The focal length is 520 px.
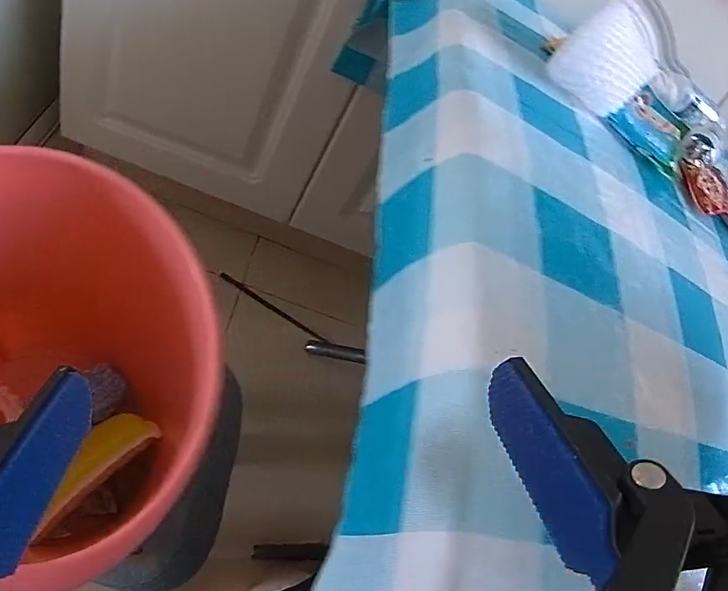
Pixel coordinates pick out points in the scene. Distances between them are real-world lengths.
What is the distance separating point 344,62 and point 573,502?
55.1cm

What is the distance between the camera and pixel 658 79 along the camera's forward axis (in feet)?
1.36

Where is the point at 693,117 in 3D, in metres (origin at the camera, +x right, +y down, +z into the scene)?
(0.372, -0.176, 0.457)

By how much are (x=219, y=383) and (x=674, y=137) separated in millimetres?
389

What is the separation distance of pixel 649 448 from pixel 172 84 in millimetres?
646

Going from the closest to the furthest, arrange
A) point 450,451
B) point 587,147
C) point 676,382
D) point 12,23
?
1. point 450,451
2. point 676,382
3. point 587,147
4. point 12,23

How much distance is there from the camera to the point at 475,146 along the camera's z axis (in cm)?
23.8

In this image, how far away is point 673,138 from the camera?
354 mm

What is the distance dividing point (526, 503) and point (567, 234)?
5.29 inches

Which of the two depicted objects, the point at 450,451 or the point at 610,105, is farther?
the point at 610,105

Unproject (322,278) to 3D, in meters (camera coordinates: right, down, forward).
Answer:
(-0.071, -0.030, 0.889)

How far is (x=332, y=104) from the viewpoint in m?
0.60

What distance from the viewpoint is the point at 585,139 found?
0.30 meters

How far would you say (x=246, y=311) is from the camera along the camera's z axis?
2.621 ft

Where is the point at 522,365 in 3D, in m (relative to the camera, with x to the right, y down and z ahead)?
(0.035, 0.016, 0.108)

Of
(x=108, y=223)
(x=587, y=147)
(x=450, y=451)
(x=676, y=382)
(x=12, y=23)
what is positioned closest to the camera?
(x=450, y=451)

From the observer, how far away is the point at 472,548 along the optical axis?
0.14m

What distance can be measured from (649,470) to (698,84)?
612 mm

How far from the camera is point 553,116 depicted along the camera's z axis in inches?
11.73

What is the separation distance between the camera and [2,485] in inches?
2.49

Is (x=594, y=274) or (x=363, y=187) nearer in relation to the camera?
(x=594, y=274)

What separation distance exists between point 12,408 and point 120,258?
165mm

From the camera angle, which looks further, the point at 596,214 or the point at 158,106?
the point at 158,106
